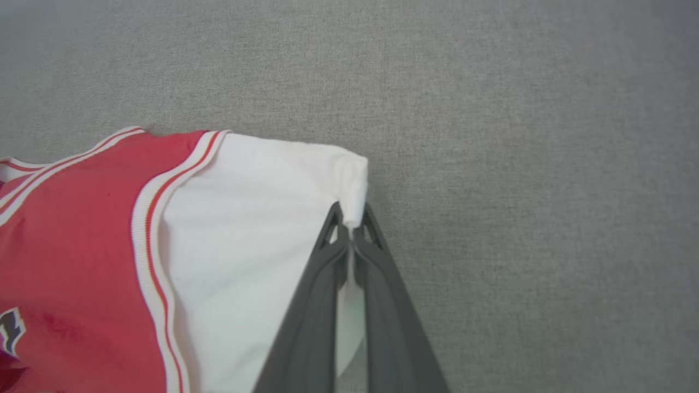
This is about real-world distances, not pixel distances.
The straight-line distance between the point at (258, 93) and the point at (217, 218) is 9.2 centimetres.
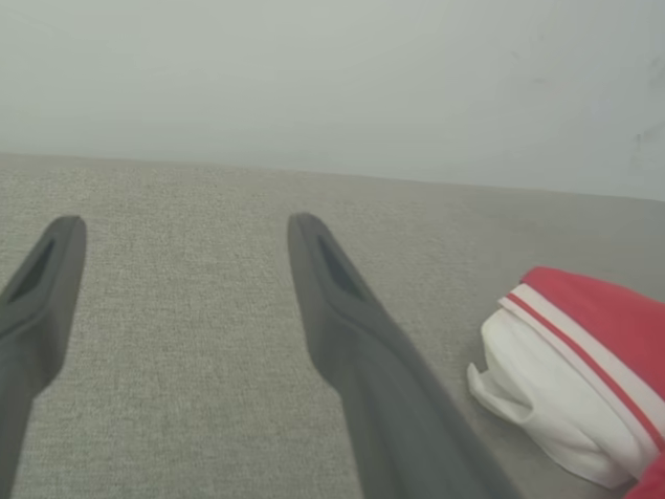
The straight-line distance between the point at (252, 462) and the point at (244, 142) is 44.7 centimetres.
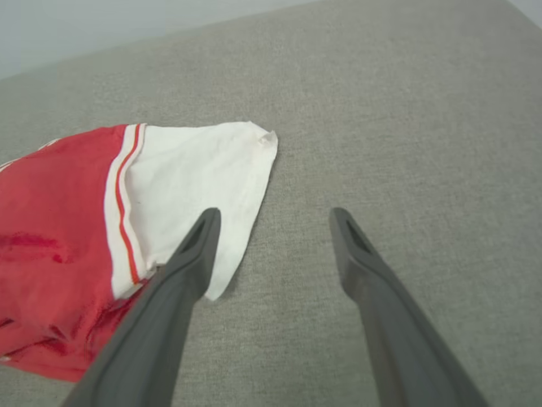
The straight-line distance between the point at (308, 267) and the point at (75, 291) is 13.7 centimetres.
